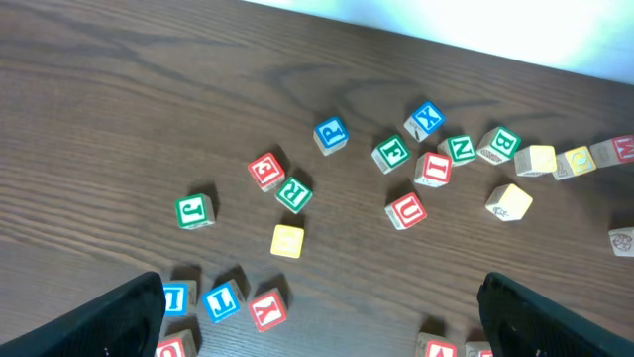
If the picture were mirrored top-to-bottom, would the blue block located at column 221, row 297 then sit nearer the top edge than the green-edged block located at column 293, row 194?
yes
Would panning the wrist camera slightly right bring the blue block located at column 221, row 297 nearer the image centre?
no
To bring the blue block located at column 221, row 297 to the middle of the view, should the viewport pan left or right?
left
